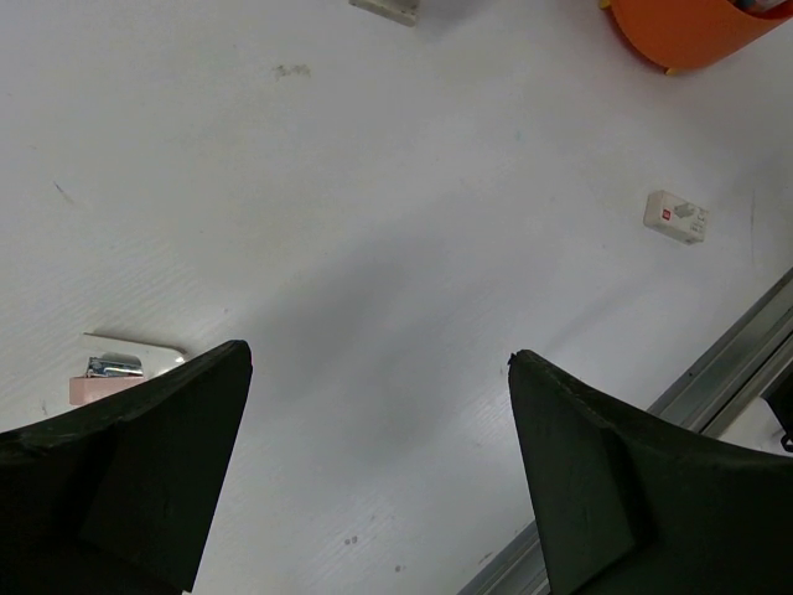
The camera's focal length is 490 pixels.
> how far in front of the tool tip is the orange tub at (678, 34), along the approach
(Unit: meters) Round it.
0.35 m more.
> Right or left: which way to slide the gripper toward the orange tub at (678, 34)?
I'd say right.
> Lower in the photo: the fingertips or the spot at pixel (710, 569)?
The spot at pixel (710, 569) is lower in the photo.
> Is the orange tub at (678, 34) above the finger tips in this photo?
Yes.
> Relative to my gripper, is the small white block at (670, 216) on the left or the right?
From what I can see, right.
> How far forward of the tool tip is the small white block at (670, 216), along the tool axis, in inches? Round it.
About 10 in along the axis.
